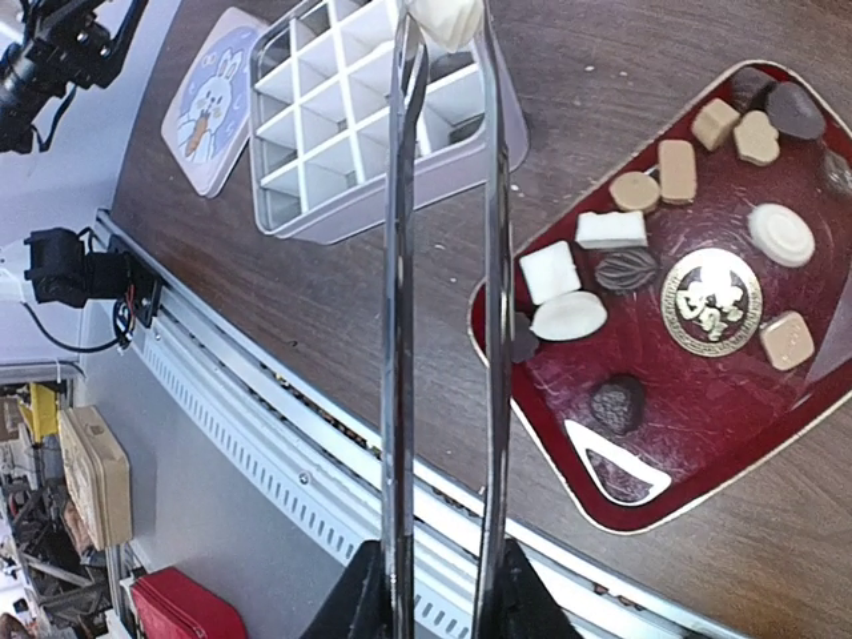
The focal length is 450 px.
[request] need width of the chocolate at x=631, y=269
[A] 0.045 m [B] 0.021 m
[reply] [B] 0.021 m
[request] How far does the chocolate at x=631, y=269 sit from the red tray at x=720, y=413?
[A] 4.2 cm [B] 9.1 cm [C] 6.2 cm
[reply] [B] 9.1 cm
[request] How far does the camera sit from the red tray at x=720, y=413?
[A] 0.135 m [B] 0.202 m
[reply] [B] 0.202 m
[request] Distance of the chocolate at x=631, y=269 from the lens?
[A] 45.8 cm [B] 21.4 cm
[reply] [B] 21.4 cm
